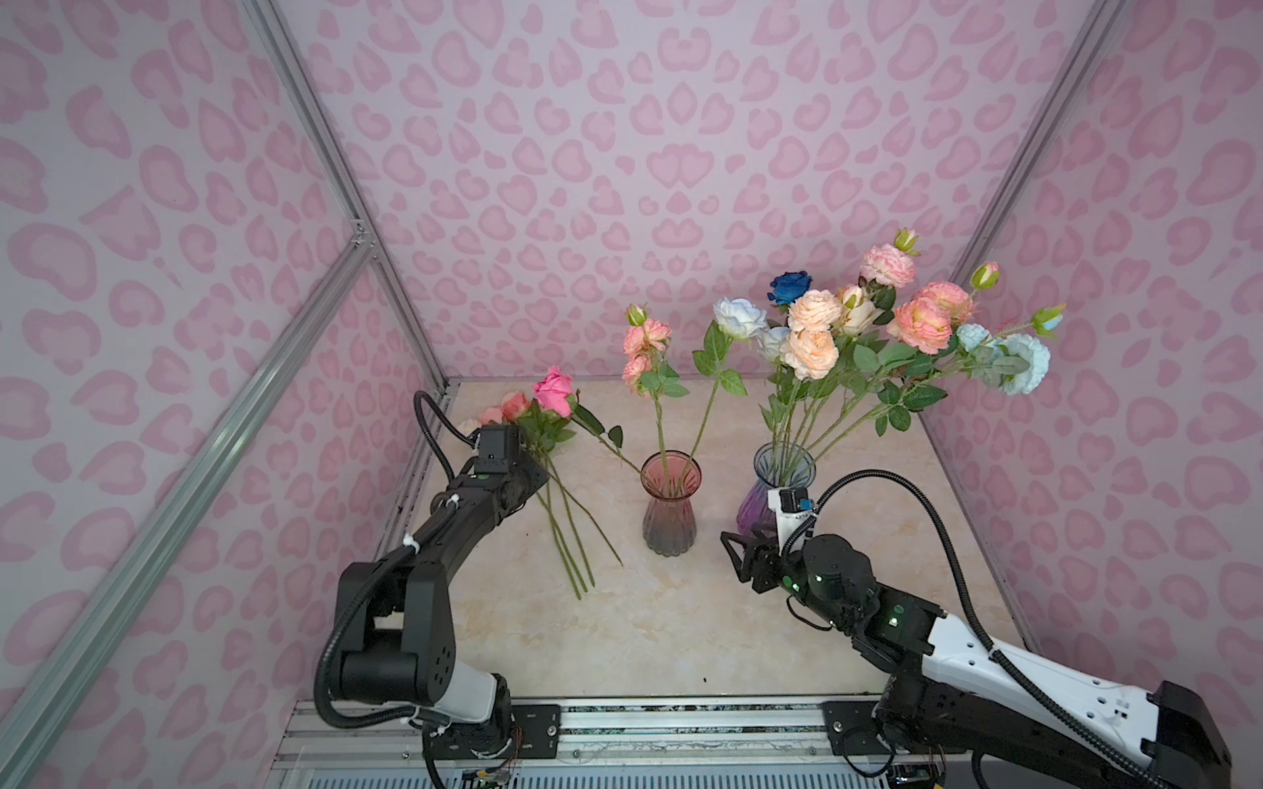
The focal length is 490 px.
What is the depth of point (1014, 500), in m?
0.932
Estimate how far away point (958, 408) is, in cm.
109.3
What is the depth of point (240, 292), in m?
0.685
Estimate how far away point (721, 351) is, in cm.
73.1
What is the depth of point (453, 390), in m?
1.245
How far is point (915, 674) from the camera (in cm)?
55.5
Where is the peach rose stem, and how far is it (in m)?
(810, 352), 0.666 m
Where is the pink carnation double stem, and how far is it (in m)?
(883, 267), 0.676 m
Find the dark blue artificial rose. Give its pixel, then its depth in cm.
(785, 288), 76.1 cm
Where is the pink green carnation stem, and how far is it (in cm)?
(931, 322), 60.5 cm
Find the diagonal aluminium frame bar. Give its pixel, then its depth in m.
(352, 259), 0.886 m
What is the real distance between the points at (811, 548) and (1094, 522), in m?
0.536
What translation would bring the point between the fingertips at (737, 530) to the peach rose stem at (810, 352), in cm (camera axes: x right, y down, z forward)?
8.1, -26.4, -9.9
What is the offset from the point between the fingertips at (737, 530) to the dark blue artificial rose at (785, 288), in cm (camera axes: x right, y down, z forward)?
7.4, -37.6, -0.4
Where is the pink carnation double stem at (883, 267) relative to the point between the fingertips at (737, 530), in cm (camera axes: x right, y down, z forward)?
18.4, -38.2, -8.9
